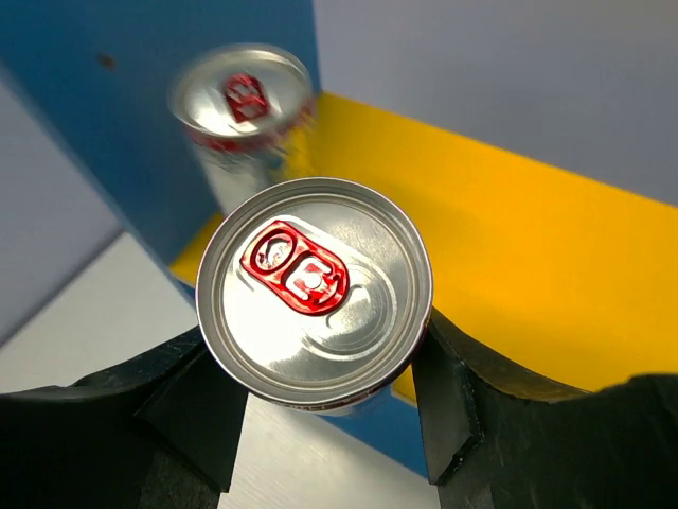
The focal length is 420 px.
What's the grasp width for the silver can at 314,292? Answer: From the image, the width of the silver can at 314,292 is estimated at 5.0 cm.
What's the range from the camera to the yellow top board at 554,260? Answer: The camera sees the yellow top board at 554,260 at a depth of 26.1 cm.
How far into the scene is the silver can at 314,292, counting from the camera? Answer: The z-distance from the camera to the silver can at 314,292 is 8.8 cm.
